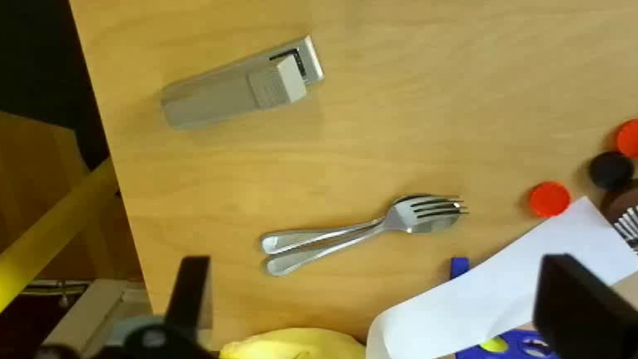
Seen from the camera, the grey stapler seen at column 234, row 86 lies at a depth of 0.49 m.
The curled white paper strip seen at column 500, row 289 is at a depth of 0.54 m.
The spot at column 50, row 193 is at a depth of 1.56 m.
